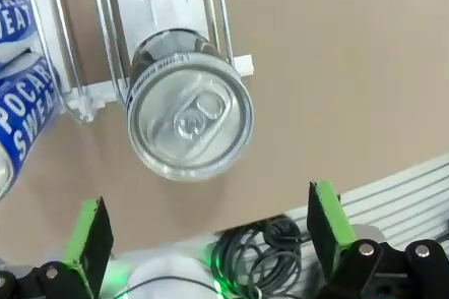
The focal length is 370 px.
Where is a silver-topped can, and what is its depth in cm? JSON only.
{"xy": [188, 104], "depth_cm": 15.0}
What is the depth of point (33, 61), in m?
0.246
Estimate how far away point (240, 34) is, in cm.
29.7
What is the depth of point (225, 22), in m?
0.291
